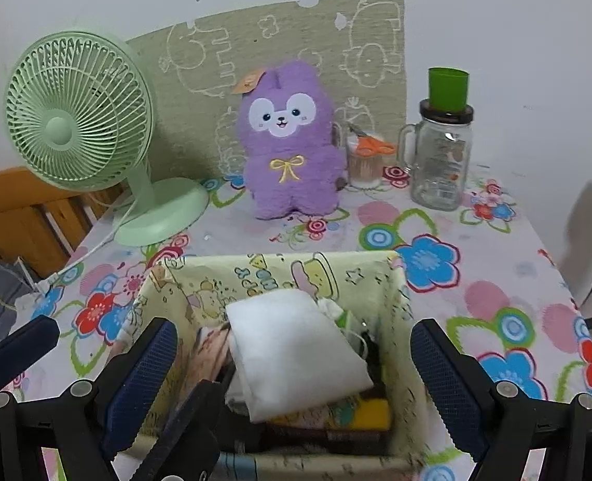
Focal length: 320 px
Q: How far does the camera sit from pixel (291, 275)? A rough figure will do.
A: 24 cm or so.
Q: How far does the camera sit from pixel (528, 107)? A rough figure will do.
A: 42 cm or so.
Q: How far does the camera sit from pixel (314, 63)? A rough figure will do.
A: 43 cm or so.
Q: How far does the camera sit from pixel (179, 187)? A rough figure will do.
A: 52 cm or so.
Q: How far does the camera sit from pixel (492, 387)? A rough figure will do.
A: 7 cm or so.
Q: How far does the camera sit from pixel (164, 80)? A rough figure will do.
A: 46 cm or so.
